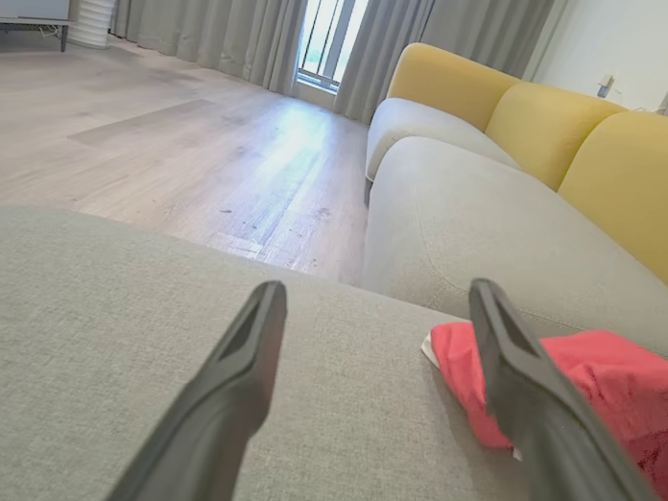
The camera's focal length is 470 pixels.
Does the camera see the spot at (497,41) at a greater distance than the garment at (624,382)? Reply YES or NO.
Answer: YES
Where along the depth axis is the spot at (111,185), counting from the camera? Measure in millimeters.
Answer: approx. 1321 millimeters
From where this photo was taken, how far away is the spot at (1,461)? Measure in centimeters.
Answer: approx. 19.6 centimeters
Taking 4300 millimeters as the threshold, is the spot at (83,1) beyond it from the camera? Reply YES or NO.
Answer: NO
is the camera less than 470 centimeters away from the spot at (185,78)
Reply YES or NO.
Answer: YES
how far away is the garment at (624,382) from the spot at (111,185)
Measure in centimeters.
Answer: approx. 135.4 centimeters
